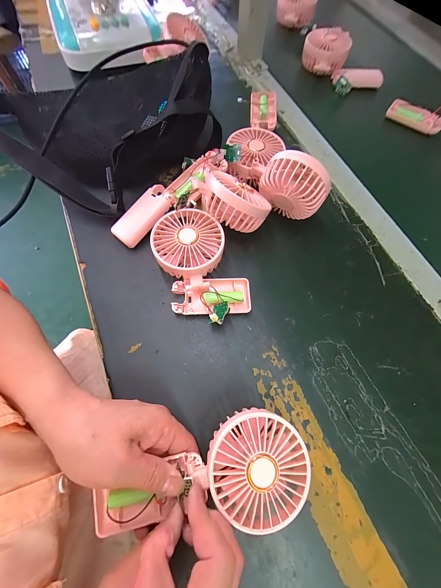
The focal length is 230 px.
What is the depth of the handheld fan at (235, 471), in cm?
20.4
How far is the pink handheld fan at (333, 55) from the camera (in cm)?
42.9
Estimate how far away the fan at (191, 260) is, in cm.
29.0
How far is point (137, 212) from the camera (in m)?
0.310
